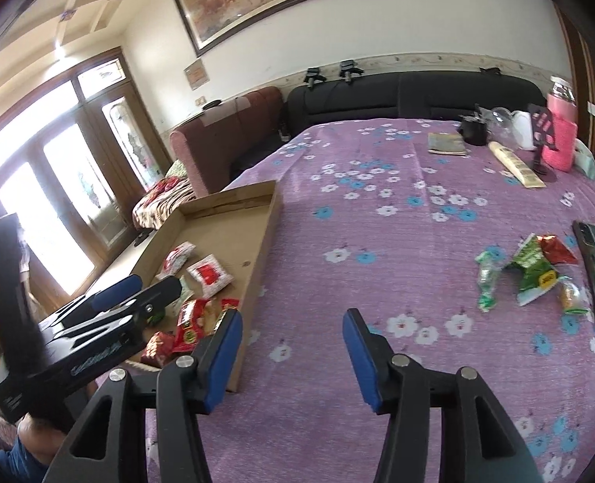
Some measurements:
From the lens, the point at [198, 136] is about 47.5 in away.
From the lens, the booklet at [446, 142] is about 15.6 in away.
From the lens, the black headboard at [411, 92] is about 42.3 in away.
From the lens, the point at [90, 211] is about 81.7 in away.
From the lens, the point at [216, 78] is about 73.2 in away.
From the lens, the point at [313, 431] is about 5.1 in away.
